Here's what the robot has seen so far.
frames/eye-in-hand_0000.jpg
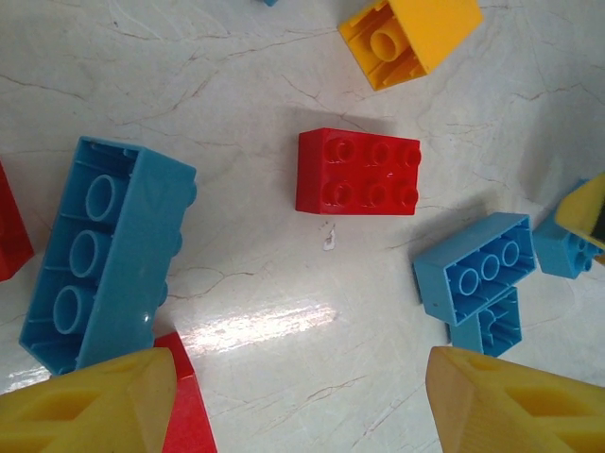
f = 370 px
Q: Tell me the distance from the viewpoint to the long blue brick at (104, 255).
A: 0.10 m.
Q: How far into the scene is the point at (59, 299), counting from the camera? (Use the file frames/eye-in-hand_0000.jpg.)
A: 0.10 m.
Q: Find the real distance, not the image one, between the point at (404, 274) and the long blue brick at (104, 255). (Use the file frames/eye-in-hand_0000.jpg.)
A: 0.14 m.
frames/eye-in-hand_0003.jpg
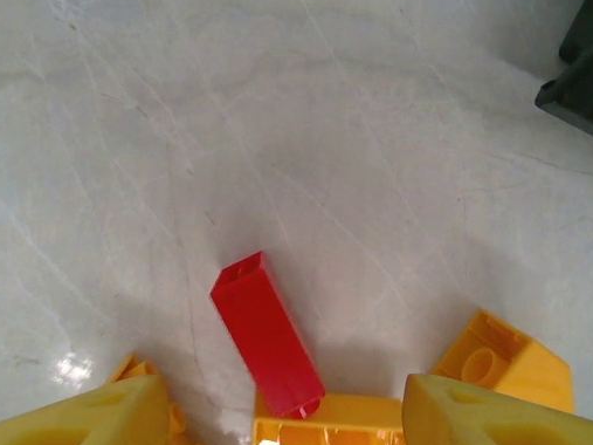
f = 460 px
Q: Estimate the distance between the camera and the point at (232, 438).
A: 0.15 m.
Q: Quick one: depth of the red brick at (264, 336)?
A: 0.12 m.
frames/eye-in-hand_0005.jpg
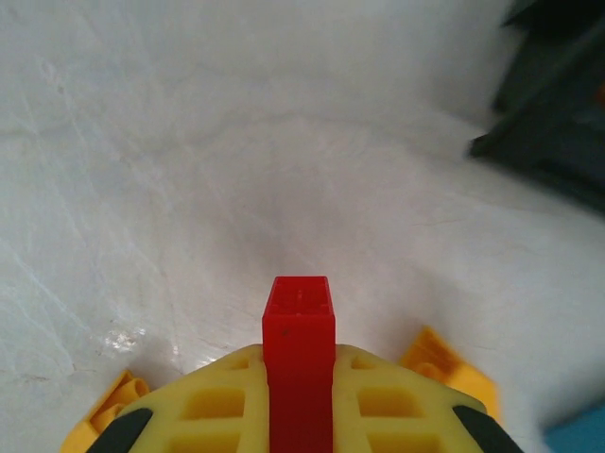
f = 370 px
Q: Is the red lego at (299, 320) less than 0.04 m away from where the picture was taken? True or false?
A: False.
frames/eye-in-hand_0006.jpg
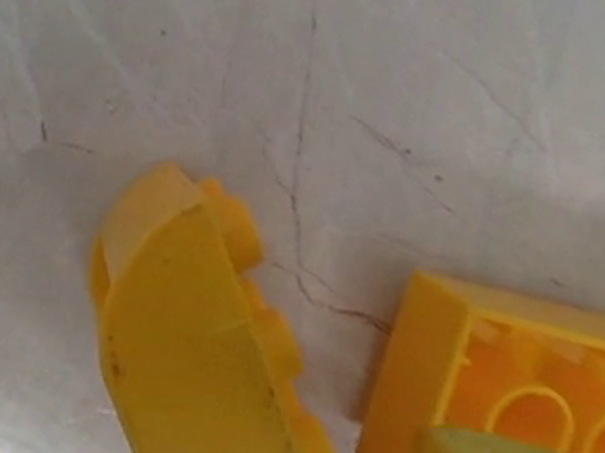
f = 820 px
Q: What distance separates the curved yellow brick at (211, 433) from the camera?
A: 0.10 m.
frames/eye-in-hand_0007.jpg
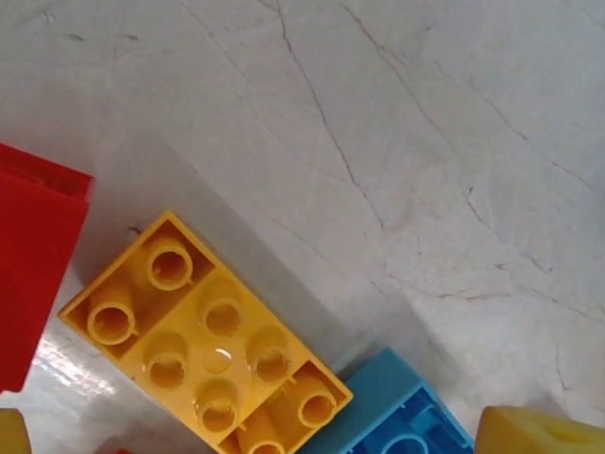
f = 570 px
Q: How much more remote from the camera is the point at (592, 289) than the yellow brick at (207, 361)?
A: 0.05 m.
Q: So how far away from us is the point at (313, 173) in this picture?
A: 0.14 m.
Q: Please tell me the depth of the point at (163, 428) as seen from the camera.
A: 0.14 m.
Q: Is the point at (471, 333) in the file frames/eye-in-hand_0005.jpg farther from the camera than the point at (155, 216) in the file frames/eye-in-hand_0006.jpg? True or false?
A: True.
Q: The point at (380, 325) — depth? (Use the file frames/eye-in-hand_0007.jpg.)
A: 0.16 m.
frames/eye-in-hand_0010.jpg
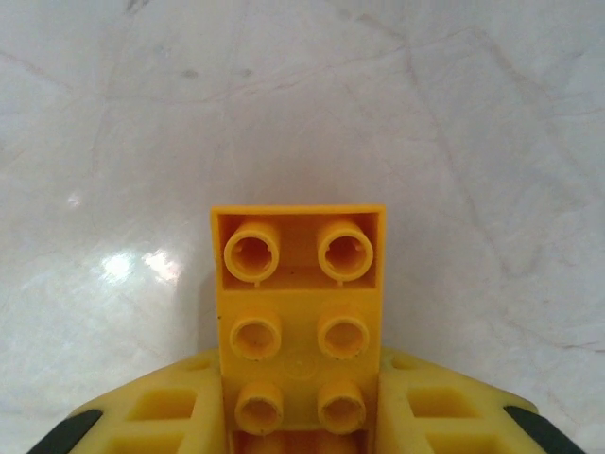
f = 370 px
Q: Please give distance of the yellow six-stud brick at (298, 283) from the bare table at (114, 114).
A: 0.05 m.
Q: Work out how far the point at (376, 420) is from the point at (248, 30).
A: 0.08 m.
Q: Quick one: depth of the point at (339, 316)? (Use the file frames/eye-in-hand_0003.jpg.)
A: 0.15 m.
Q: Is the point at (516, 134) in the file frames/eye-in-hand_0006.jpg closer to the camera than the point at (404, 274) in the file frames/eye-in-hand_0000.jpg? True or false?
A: True.
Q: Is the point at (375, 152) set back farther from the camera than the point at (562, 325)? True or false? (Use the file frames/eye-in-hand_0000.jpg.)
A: False.
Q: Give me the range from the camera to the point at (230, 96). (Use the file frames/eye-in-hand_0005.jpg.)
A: 0.13 m.
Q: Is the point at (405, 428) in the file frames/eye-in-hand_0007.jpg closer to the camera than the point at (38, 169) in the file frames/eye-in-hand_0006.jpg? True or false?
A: False.
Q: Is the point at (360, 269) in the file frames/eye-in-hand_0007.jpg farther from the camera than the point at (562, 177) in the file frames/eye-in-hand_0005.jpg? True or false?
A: True.
